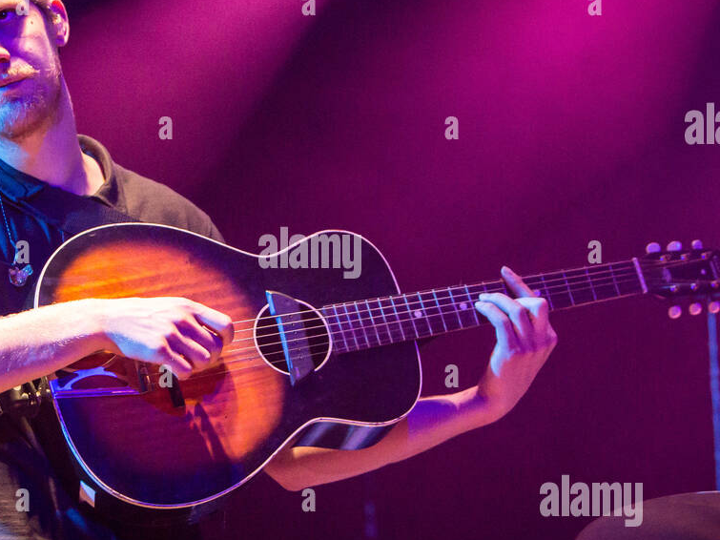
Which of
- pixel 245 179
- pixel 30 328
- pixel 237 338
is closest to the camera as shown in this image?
pixel 30 328

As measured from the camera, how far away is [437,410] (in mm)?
2805

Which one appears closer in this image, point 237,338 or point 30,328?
point 30,328

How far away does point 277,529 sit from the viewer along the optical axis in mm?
3604

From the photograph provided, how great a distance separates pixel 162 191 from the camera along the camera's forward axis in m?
2.75

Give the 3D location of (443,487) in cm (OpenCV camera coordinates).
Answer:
(29, 75, 372)

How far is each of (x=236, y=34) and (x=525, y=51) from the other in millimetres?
1023

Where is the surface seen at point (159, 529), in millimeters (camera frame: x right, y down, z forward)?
(-428, 556, 2272)

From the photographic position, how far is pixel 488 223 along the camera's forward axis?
3820mm

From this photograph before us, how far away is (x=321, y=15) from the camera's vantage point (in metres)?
3.75

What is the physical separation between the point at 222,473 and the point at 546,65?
214cm

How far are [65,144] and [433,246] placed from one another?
5.04 ft

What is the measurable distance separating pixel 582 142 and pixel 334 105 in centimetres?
90

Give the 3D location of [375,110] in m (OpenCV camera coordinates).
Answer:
(0.05, -0.55, 3.74)

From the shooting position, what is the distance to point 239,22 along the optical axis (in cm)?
368

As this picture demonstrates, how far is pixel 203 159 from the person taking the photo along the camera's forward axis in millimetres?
3615

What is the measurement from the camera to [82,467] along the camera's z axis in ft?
7.13

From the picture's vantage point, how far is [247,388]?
250 centimetres

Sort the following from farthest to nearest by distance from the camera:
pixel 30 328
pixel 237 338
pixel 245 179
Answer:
pixel 245 179
pixel 237 338
pixel 30 328

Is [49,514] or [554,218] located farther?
[554,218]

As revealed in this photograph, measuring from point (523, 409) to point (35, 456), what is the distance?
79.6 inches

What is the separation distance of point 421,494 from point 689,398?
40.3 inches

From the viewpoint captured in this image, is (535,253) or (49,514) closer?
(49,514)
